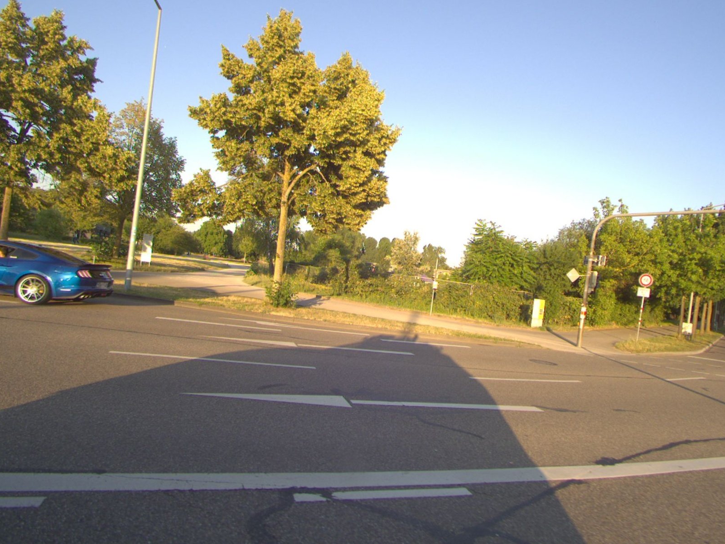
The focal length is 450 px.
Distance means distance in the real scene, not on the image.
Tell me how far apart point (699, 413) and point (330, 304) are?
1559 cm

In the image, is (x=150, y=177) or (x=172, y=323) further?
(x=150, y=177)

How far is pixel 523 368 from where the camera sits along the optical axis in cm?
1071

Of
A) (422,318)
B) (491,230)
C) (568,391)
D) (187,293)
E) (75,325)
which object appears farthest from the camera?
(491,230)

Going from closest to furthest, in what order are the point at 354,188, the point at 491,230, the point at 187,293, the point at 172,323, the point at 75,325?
the point at 75,325, the point at 172,323, the point at 354,188, the point at 187,293, the point at 491,230

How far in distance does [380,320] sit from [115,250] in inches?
673

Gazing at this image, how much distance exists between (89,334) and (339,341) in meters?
5.27

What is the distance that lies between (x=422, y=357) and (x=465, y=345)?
4.25 meters

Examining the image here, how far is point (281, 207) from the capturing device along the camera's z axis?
1809cm

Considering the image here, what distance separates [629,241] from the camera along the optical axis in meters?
27.1

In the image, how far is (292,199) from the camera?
784 inches

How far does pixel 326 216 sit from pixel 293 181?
277 centimetres

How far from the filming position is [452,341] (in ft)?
49.2

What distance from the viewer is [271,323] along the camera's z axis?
13.3m

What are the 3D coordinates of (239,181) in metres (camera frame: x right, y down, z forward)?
(-4.56, -3.25, 17.11)

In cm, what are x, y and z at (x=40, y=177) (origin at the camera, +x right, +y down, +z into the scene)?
(-1274, -357, 1877)

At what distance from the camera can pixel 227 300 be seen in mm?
17313

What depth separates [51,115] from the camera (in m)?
17.0

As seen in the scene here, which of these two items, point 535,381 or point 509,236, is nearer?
point 535,381

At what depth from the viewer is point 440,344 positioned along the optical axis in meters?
13.5

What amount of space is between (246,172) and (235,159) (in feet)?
2.33

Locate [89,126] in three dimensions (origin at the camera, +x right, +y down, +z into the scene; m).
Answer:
(-9.80, -5.03, 16.95)
